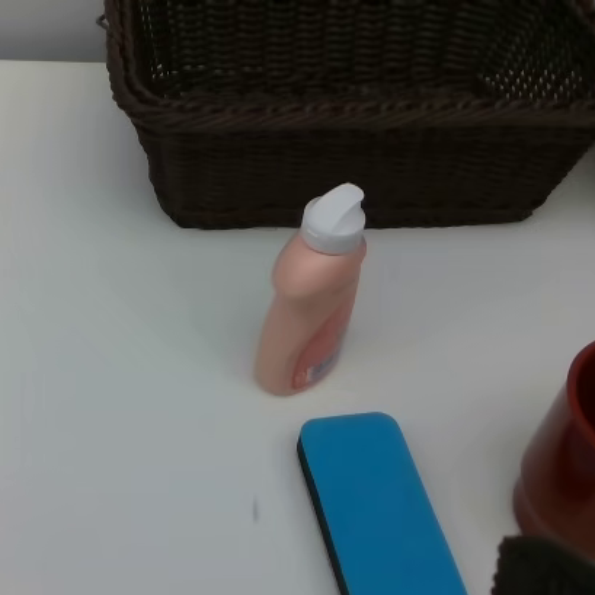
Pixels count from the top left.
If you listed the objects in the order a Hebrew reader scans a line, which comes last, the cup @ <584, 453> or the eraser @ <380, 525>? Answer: The eraser.
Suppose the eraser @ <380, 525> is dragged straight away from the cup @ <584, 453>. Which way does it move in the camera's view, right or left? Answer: Left.
